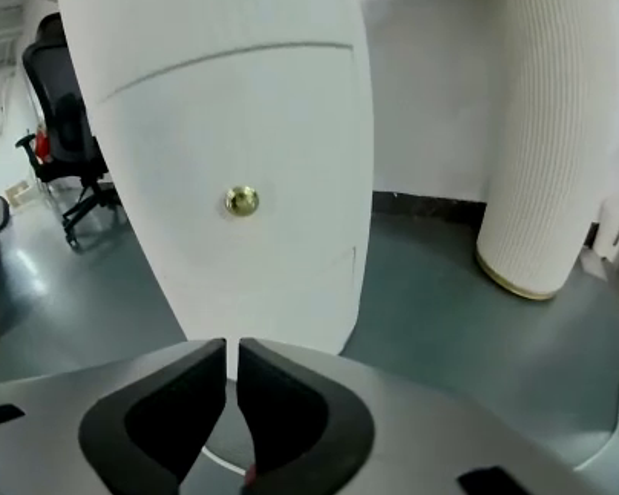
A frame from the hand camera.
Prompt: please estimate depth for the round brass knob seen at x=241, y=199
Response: About 18.2 centimeters

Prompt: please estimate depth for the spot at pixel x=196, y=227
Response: About 18.9 centimeters

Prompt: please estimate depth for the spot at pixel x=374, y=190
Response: About 84.3 centimeters

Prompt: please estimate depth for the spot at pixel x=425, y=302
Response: About 51.9 centimeters

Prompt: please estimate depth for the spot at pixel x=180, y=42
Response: About 10.6 centimeters

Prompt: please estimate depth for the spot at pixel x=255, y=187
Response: About 18.2 centimeters

